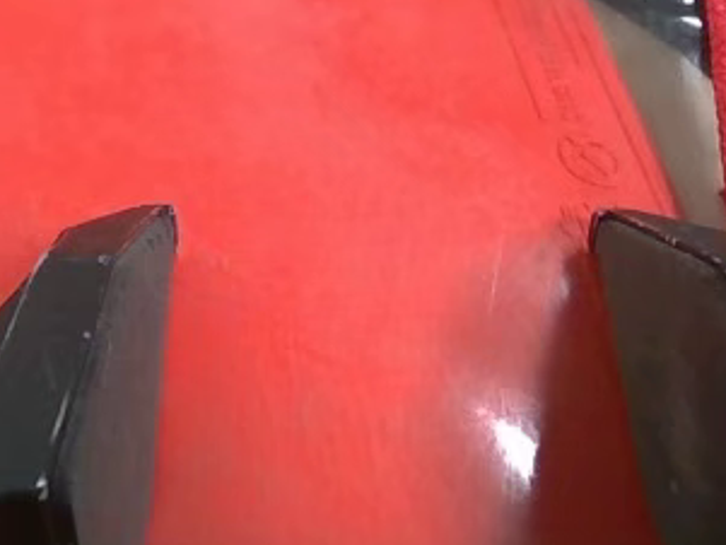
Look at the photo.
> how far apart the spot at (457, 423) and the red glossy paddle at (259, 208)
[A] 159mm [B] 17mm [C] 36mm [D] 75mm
C
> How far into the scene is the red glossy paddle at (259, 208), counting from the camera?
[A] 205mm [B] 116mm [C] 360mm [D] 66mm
B
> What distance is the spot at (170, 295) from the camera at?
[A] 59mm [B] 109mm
B
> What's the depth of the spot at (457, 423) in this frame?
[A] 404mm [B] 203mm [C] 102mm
C
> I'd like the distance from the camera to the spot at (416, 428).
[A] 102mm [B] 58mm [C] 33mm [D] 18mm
A
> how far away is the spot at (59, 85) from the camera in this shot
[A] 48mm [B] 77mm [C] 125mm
C
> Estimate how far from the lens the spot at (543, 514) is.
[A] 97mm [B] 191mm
A
